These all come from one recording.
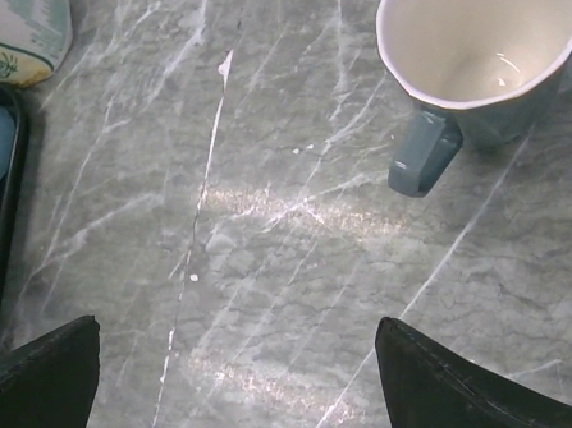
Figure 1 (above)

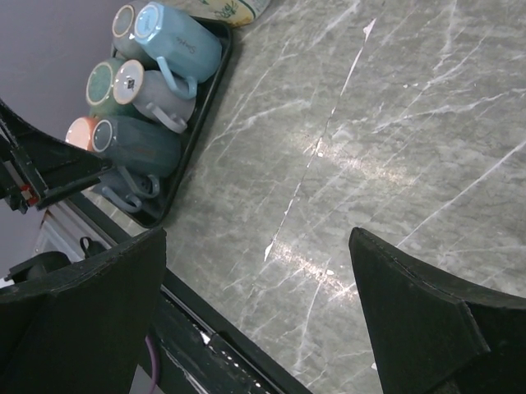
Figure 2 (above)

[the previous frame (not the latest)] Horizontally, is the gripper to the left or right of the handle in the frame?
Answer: Left
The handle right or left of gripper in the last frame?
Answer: Left
